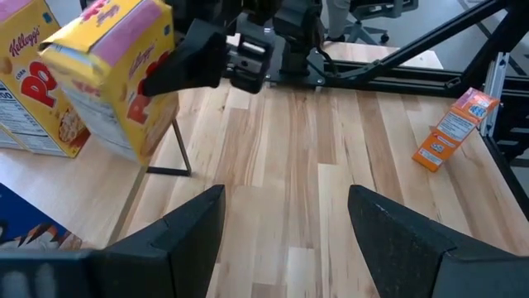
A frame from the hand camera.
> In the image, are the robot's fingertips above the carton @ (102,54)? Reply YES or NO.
NO
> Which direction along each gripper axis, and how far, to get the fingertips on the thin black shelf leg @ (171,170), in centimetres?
Left by 16.3 cm, down by 11.9 cm and forward by 29.4 cm
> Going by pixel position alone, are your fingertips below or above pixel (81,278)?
Above
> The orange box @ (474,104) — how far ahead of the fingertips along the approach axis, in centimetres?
27.6 cm
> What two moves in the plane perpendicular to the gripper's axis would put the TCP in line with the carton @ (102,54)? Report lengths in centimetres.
Left by 9.9 cm and up by 5.6 cm
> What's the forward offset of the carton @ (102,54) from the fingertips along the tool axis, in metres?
0.055 m
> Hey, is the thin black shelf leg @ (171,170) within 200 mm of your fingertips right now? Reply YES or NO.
NO
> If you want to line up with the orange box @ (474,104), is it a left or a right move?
Right
